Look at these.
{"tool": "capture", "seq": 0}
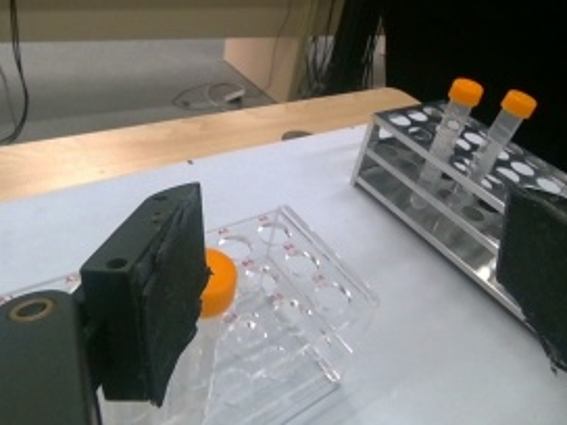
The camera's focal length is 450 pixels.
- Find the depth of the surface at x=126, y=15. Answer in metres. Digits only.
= 1.44
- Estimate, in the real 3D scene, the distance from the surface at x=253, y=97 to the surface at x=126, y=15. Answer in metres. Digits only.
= 0.74
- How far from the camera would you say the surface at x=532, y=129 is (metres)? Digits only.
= 1.13
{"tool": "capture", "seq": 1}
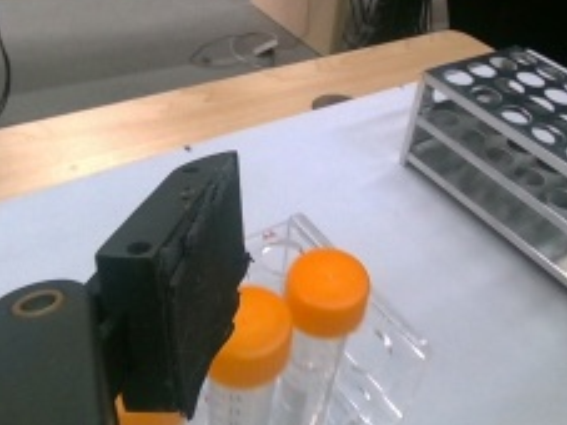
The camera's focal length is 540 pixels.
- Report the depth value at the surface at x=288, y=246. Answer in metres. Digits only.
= 0.21
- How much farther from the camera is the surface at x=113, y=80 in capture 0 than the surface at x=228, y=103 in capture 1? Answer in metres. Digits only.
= 1.55
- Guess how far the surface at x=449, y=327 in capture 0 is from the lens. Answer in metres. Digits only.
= 0.30
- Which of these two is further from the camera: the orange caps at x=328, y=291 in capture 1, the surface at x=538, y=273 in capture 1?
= surface at x=538, y=273 in capture 1
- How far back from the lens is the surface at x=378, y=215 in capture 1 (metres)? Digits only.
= 0.33
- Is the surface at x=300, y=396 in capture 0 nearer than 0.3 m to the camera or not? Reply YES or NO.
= YES.
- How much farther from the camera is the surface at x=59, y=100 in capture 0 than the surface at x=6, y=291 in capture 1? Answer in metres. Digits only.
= 1.51
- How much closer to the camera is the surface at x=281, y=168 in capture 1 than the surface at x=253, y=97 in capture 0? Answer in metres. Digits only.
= 1.72
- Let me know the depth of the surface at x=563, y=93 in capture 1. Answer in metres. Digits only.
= 0.32
